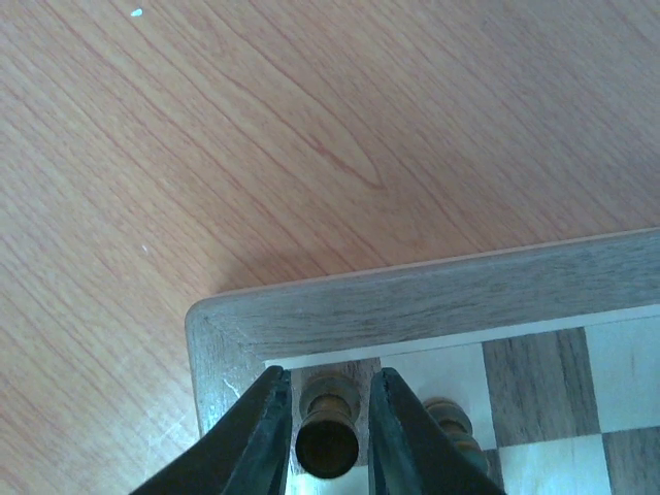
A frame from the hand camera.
What distance separates point column 22, row 200 from point column 36, row 28? (Unit: cm)
Answer:
6.3 cm.
Which is closer to the camera if you compare point column 512, row 325 and point column 22, row 200?
Answer:
Point column 512, row 325.
Give me the range from the camera to point column 299, row 378. (Unit: cm)
Answer:
11.6 cm.
Give me the range from the camera to point column 36, row 28. (Unit: cm)
Answer:
14.6 cm.
Estimate depth: point column 61, row 403. (Unit: cm)
Answer:
14.2 cm.
